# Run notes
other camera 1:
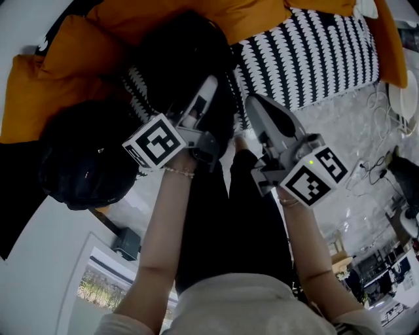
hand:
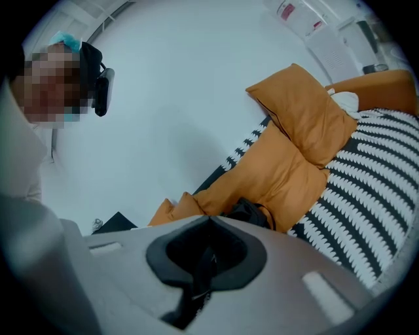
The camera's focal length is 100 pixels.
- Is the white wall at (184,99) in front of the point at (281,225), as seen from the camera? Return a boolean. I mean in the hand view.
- False
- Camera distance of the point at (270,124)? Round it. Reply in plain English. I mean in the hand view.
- The camera is 16 inches from the point at (270,124).
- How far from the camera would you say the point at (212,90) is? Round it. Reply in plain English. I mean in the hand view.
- About 19 inches.
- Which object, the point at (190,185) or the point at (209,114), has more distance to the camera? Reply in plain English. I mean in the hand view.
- I think the point at (190,185).
